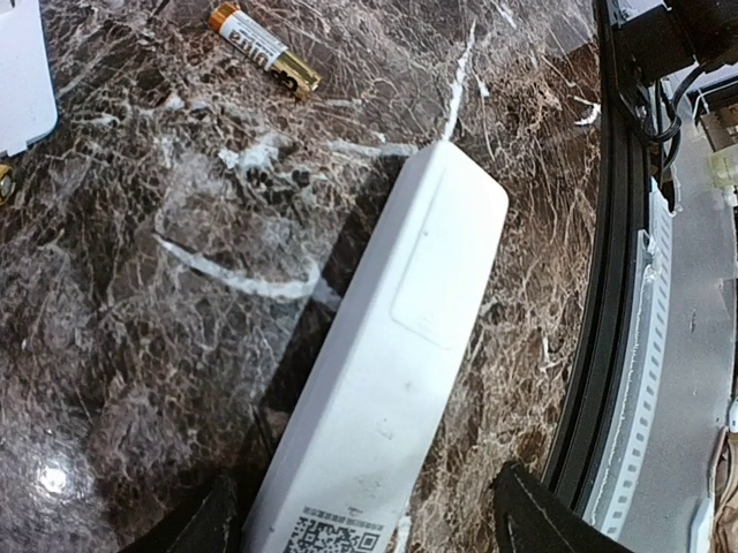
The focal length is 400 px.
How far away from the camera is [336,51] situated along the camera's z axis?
5.05 inches

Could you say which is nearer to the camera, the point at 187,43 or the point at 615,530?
the point at 187,43

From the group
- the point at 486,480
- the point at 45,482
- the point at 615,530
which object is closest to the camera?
the point at 45,482

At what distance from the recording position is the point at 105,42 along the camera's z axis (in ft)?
0.294

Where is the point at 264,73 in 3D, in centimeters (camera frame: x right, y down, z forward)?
(-3.1, -6.7, 11.5)

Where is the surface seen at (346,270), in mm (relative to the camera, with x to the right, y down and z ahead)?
(-4, -2, 120)

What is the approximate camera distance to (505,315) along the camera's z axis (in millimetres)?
152

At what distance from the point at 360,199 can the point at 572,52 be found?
22.8 centimetres

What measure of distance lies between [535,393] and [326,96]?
14.6cm

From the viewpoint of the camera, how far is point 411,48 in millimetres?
146

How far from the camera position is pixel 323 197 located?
0.392ft

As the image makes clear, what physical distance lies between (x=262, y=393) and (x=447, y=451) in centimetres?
7.1

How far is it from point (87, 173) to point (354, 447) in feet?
0.330

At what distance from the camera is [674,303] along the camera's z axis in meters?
0.251

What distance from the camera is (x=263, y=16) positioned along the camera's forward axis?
11.6cm

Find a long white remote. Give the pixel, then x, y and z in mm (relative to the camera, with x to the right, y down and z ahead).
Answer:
[392, 346], at (8, 17, 99)

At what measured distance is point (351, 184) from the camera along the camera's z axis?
0.125 m

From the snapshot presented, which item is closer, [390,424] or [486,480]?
[390,424]
